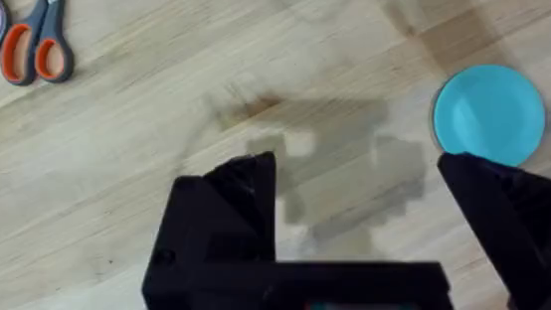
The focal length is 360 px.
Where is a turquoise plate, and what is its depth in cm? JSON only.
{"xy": [489, 111], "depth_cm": 38.8}
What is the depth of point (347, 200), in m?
0.397
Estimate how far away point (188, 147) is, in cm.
40.5
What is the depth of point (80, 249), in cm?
40.8
